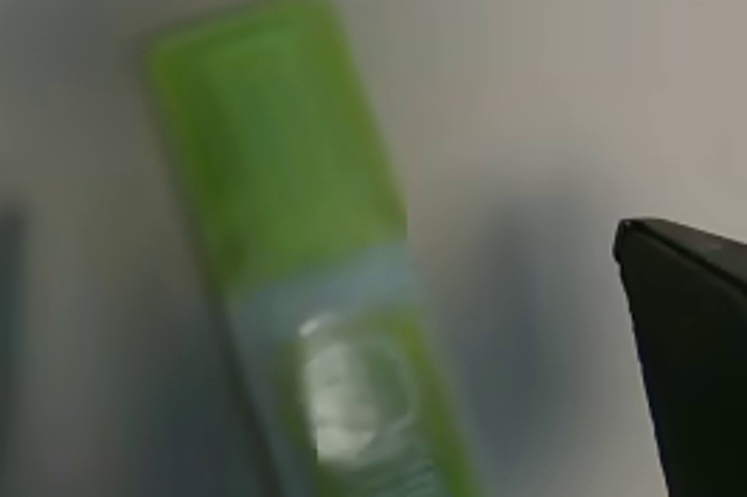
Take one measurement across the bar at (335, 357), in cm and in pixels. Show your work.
Real size ≈ 2.4 cm
Edges: (245, 387), (424, 329)
Size in the image = sqrt((424 - 245)^2 + (387 - 329)^2) = 188 px
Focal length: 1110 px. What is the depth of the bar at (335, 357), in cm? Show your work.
Depth = focal length * real size / size in the image = 1110 * 2.4 / 188 = 14.2 cm
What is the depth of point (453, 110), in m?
0.151
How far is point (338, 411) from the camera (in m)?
0.139
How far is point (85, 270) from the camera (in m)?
0.145
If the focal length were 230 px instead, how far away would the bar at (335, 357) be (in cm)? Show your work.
Depth = focal length * real size / size in the image = 230 * 2.4 / 188 = 2.9 cm
